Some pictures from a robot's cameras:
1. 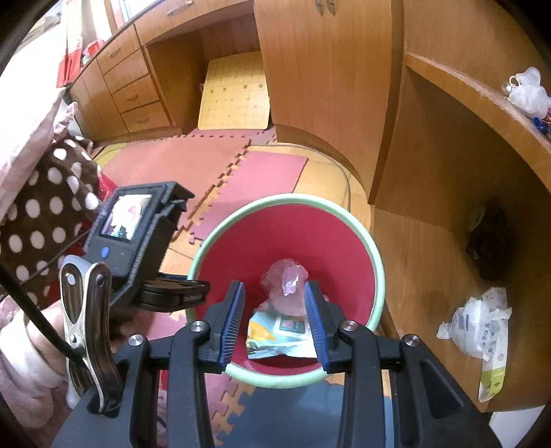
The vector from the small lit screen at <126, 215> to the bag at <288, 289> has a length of 206 mm.
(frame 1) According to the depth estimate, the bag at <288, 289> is 266 mm from the camera.
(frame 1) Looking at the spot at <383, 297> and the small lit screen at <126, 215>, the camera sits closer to the small lit screen at <126, 215>.
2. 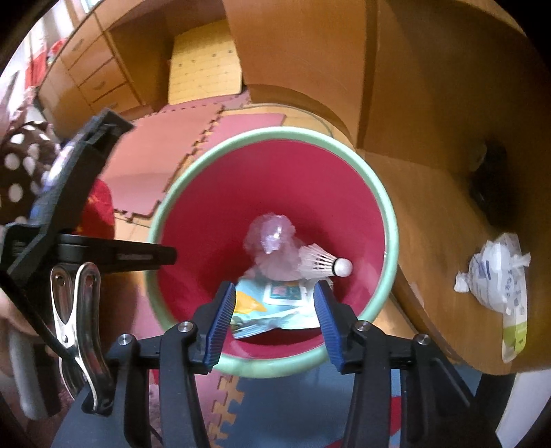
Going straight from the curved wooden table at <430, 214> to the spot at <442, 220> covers 27 mm.
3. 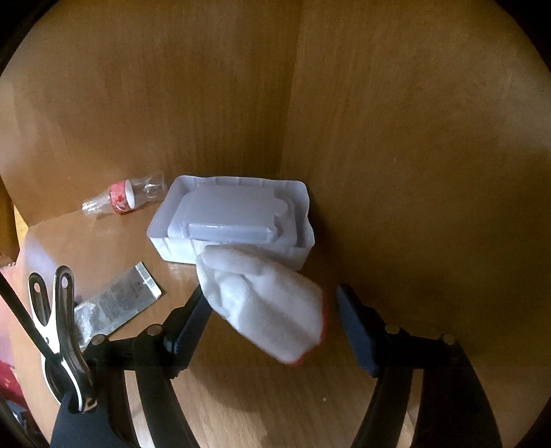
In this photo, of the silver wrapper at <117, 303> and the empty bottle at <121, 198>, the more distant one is the empty bottle.
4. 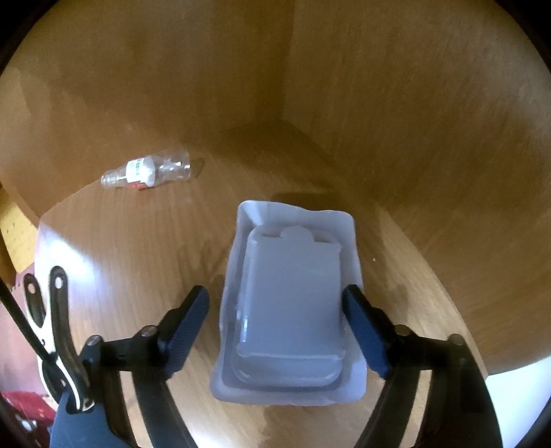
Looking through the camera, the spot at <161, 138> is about 185 mm away.
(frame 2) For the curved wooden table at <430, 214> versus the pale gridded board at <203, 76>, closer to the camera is the curved wooden table.
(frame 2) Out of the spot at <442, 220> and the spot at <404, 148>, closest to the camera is the spot at <442, 220>.
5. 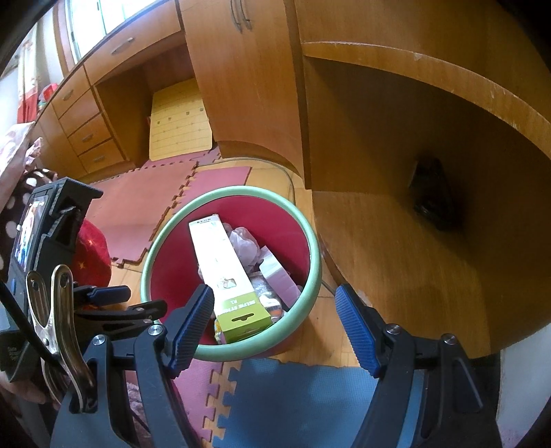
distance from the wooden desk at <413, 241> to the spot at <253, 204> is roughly 345 mm
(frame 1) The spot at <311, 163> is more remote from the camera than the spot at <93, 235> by 599 mm.
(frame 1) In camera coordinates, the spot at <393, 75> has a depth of 216 mm.
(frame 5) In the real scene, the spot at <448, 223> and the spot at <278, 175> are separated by 605 mm, point to point.
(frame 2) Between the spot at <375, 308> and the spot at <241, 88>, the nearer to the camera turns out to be the spot at <375, 308>.
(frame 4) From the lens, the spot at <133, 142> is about 169 mm away.
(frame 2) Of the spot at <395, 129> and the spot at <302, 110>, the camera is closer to the spot at <395, 129>.
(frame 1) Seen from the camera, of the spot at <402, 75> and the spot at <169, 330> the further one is the spot at <169, 330>.
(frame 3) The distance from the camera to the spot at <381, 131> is 91 mm.
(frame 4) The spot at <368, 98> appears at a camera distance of 132 mm.
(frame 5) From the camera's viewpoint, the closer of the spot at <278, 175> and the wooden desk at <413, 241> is the wooden desk at <413, 241>.
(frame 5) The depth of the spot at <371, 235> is 418 mm.
